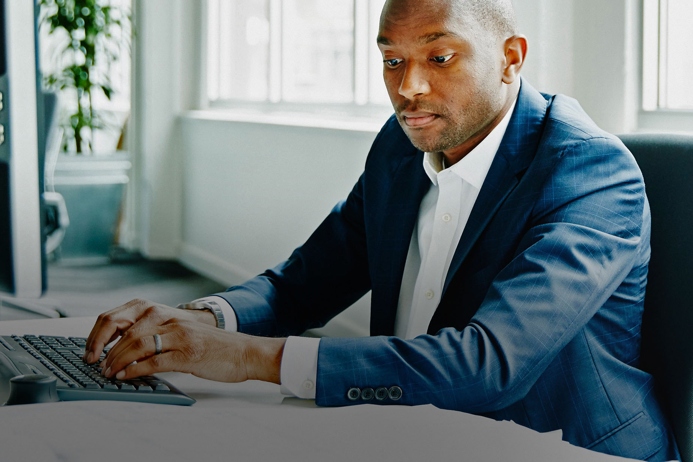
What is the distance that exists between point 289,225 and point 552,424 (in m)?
3.55

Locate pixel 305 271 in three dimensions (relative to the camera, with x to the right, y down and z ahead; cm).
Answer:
(-6, 6, 165)

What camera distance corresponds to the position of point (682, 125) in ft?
8.32

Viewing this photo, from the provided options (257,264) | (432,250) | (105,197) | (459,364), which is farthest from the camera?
(105,197)

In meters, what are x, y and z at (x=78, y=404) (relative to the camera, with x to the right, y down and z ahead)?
(-0.22, 0.14, 0.93)

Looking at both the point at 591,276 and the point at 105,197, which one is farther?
the point at 105,197

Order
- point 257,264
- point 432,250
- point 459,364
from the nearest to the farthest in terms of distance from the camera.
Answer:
point 459,364, point 432,250, point 257,264

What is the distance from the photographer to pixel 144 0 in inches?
251

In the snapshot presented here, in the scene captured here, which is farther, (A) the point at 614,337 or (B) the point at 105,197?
(B) the point at 105,197

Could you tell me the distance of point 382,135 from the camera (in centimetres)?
169

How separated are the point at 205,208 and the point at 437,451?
5.27 m

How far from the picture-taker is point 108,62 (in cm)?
643

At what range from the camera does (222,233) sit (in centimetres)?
572

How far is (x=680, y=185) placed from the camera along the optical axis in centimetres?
135

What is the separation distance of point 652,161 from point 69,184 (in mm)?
5150

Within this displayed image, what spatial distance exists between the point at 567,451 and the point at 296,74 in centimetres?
452

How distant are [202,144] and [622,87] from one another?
12.1 ft

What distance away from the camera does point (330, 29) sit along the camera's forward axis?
473cm

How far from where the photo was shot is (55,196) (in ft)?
15.9

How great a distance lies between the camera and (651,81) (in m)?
2.64

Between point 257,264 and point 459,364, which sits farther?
point 257,264

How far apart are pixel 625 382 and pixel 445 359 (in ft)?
0.96

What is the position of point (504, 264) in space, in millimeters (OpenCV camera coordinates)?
(200, 42, 1361)
